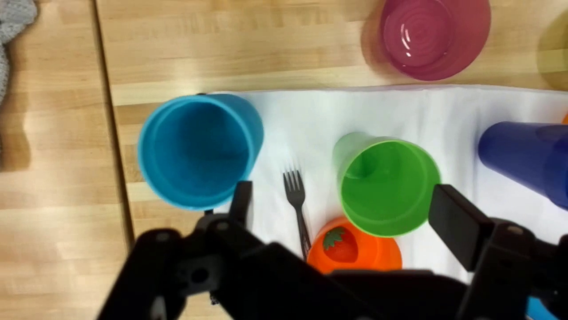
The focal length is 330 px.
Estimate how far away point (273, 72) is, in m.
0.420
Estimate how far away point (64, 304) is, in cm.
48.6
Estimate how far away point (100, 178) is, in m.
0.451
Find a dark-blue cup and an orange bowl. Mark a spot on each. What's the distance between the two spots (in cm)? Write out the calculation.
Dark-blue cup: at (523, 155), depth ≈ 33.5 cm
Orange bowl: at (377, 255), depth ≈ 44.3 cm
Difference across the image ≈ 18.0 cm
Depth difference = 44.3 − 33.5 = 10.8 cm
Straight-line distance = √(difference across the image² + depth difference²) = √(18.0² + 10.8²) = 21.0 cm
